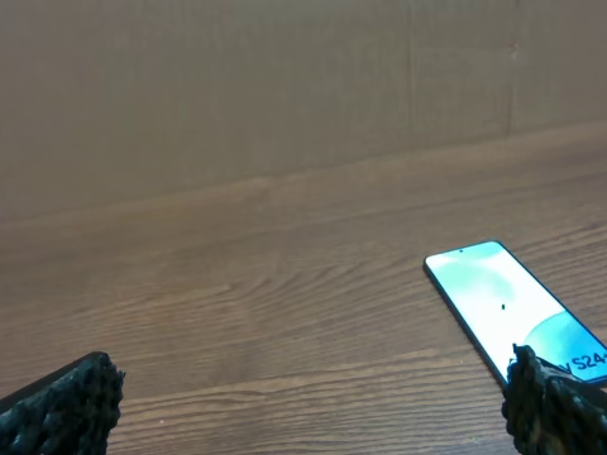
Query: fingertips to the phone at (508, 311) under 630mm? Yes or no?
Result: yes
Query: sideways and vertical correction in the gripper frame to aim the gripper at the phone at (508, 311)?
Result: 144mm right, then 120mm down
